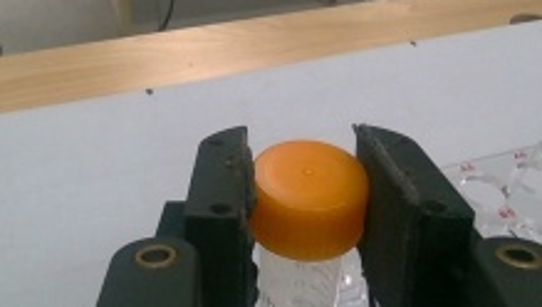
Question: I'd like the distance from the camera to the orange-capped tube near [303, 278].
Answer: It's roughly 99 mm from the lens.

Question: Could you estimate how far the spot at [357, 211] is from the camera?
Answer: It's about 97 mm away.

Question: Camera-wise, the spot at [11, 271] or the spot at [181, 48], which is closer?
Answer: The spot at [11, 271], it seems.

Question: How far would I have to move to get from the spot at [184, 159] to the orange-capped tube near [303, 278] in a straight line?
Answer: ~209 mm

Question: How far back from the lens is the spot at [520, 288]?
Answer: About 67 mm from the camera.

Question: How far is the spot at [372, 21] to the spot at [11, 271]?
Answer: About 357 mm apart.

